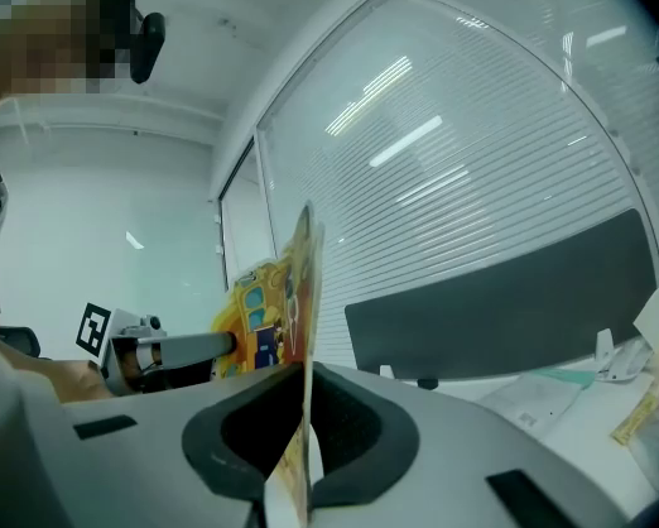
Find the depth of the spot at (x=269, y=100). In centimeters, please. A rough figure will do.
Roughly 103 centimeters from the viewpoint.

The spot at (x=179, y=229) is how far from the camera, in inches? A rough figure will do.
I'd say 57 inches.

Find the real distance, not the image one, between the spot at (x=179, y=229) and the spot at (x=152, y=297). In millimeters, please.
Somewhere around 683 millimeters.

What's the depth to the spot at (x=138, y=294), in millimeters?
1092 millimeters, roughly.

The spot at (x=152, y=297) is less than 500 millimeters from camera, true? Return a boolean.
False

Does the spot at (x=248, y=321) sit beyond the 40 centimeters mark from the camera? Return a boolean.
False

